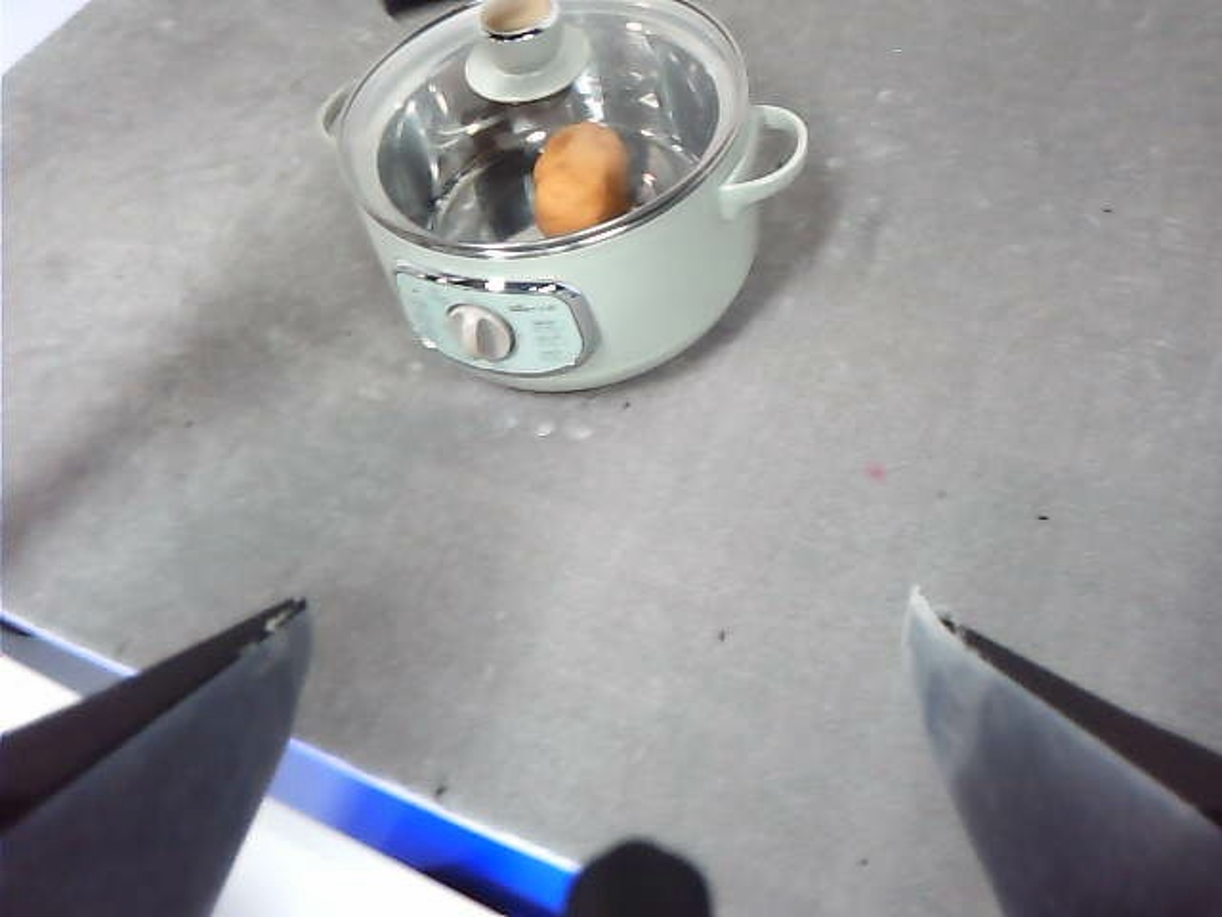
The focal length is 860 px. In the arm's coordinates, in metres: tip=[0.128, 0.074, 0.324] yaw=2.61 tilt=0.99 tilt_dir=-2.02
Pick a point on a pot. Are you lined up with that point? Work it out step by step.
Pot: at (571, 285)
Going straight down, the gripper lands at: (703, 912)
Gap right in the picture ≈ -0.052 m
Gap up in the picture ≈ 0.282 m
Picture right, in the arm's axes = (cos(yaw), sin(yaw)) = (cos(2.61), sin(2.61)) = (-0.862, 0.507)
Picture up, in the arm's axes = (-sin(yaw), cos(yaw)) = (-0.507, -0.862)
Move = gap right × picture right + gap up × picture up = -0.052 × (-0.862, 0.507) + 0.282 × (-0.507, -0.862) = (-0.098, -0.269) m
Target = tip + move = (0.128, 0.074) + (-0.098, -0.269) = (0.030, -0.195) m
Distance to move = √((-0.098)² + (-0.269)²) = 0.286 m
Lined up (within 0.02 m)? 0.286 ≥ 0.02, so no
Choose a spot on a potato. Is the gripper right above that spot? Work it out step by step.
Potato: at (579, 178)
Going straight down, the gripper lands at: (703, 912)
Gap right in the picture ≈ -0.052 m
Gap up in the picture ≈ 0.379 m
Picture right, in the arm's axes = (cos(yaw), sin(yaw)) = (cos(2.61), sin(2.61)) = (-0.862, 0.507)
Picture up, in the arm's axes = (-sin(yaw), cos(yaw)) = (-0.507, -0.862)
Move = gap right × picture right + gap up × picture up = -0.052 × (-0.862, 0.507) + 0.379 × (-0.507, -0.862) = (-0.147, -0.353) m
Target = tip + move = (0.128, 0.074) + (-0.147, -0.353) = (-0.019, -0.279) m
Distance to move = √((-0.147)² + (-0.353)²) = 0.382 m
Lined up (within 0.02 m)? 0.382 ≥ 0.02, so no
